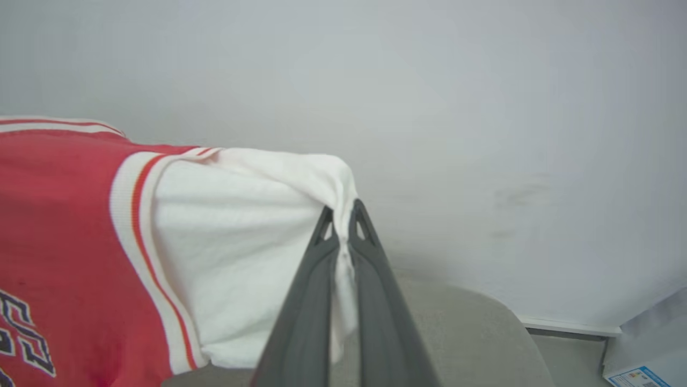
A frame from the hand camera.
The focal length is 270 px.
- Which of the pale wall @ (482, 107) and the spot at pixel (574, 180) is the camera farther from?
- The spot at pixel (574, 180).
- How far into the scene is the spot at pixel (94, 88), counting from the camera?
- 393 mm.
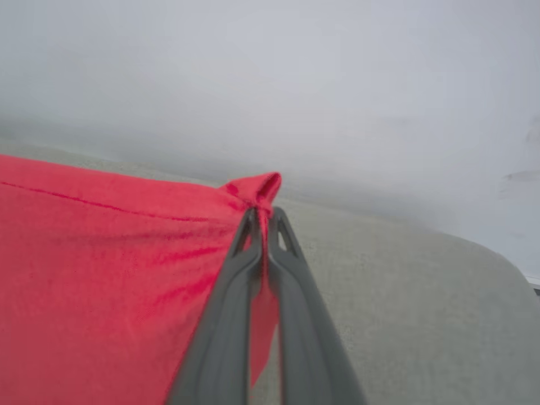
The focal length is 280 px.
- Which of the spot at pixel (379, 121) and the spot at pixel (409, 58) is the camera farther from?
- The spot at pixel (379, 121).
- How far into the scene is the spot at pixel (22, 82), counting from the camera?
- 433 mm.
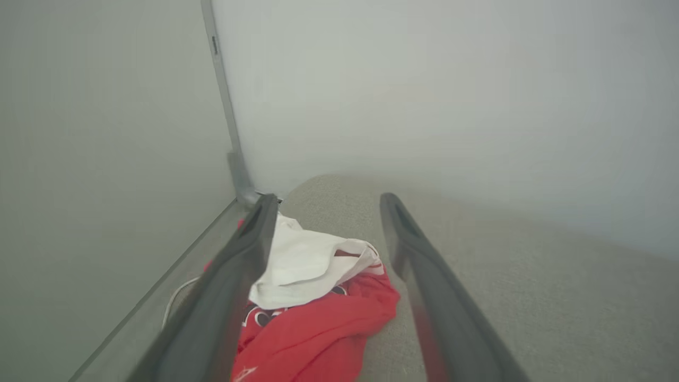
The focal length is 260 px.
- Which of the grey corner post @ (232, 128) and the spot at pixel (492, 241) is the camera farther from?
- The grey corner post @ (232, 128).
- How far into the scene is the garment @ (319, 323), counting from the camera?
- 207 mm.
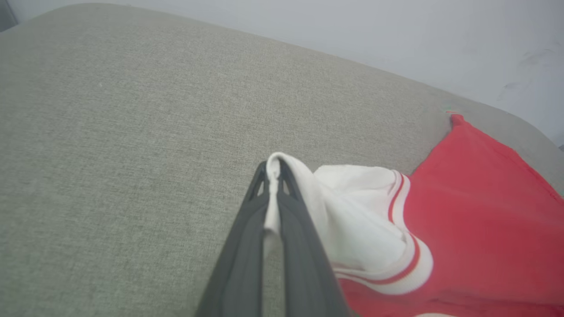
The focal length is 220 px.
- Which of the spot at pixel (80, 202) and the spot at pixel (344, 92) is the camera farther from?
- The spot at pixel (344, 92).
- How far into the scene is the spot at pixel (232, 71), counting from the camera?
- 281 mm.
